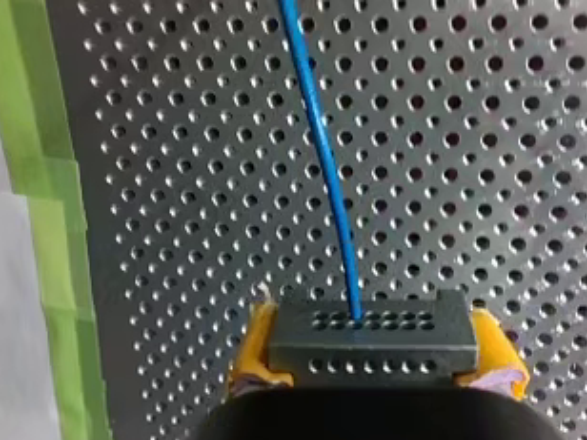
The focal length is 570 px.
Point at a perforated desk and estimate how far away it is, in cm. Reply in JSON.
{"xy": [568, 191], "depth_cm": 31.5}
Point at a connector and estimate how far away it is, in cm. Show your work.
Pixel: (372, 334)
Opposite edges: (271, 337), (475, 337)
Size in the image = 475 - 271 = 204 px
Actual size ≈ 3.9 cm
Depth = focal length · actual size / size in the image = 570 · 3.9 / 204 = 10.9 cm
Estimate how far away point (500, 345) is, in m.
0.116
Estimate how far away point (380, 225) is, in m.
0.341
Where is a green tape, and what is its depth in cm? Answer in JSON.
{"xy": [39, 220], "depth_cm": 38.1}
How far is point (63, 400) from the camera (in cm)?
43.4
